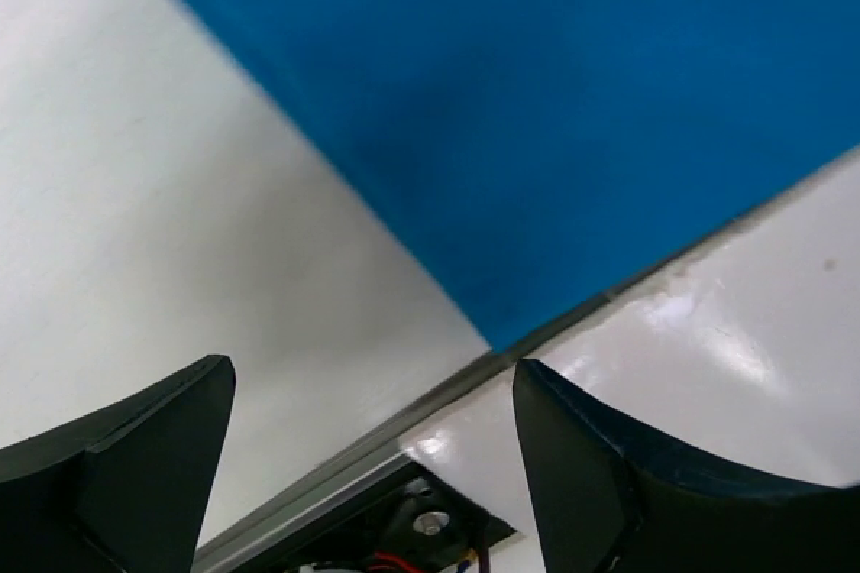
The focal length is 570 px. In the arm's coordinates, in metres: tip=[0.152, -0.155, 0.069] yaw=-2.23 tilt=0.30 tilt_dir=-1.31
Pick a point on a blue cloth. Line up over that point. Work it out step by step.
Blue cloth: at (589, 128)
Spot straight below the gripper: (343, 252)
Gap right in the image ≈ 0.077 m
Gap up in the image ≈ 0.042 m
Image right, in the arm's axes = (cos(yaw), sin(yaw)) = (cos(-2.23), sin(-2.23)) = (-0.612, -0.790)
Image up, in the arm's axes = (-sin(yaw), cos(yaw)) = (0.790, -0.612)
Move = gap right * image right + gap up * image up = 0.077 * (-0.612, -0.790) + 0.042 * (0.790, -0.612) = (-0.014, -0.087) m
New position = tip + move = (0.152, -0.155) + (-0.014, -0.087) = (0.138, -0.242) m
Distance to move = sqrt((-0.014)^2 + (-0.087)^2) = 0.088 m
Lined up before the move (within 0.02 m)? 0.088 >= 0.02, so no
